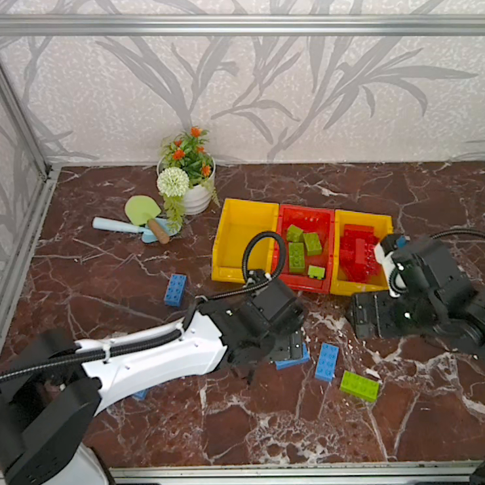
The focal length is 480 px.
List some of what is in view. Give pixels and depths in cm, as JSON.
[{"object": "green brick", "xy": [354, 383], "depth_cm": 86.6}, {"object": "potted plant orange flowers", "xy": [186, 176], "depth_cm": 100.8}, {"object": "green toy shovel", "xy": [141, 211], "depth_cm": 113.5}, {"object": "blue brick upright", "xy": [324, 371], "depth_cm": 88.1}]
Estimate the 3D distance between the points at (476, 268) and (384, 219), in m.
0.23
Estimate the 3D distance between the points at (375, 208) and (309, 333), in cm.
37.0
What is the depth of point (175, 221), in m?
1.01
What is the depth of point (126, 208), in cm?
113.8
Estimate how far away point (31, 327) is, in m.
0.95
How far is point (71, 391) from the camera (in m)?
0.43
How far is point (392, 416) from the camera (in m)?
0.84
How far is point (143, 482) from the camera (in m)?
0.81
